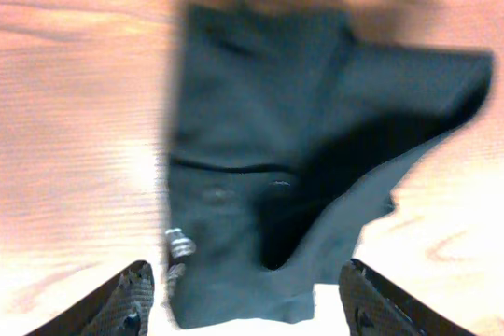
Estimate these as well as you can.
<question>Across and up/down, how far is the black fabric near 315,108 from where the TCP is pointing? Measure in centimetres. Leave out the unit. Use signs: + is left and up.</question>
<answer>-5.3, 0.9</answer>
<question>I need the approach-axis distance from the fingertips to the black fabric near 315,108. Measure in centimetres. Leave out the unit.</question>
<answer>16.3</answer>
